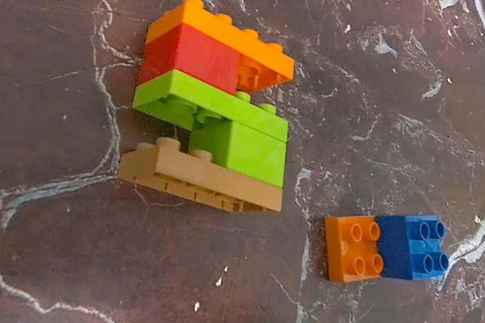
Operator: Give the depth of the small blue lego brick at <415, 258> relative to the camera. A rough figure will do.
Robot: 25 centimeters.
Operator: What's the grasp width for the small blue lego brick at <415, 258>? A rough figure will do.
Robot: 4 centimeters.
